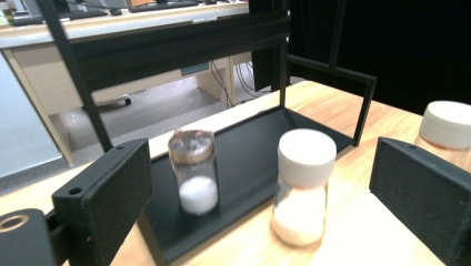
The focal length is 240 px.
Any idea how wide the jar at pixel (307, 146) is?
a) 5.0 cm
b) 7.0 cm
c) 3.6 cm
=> a
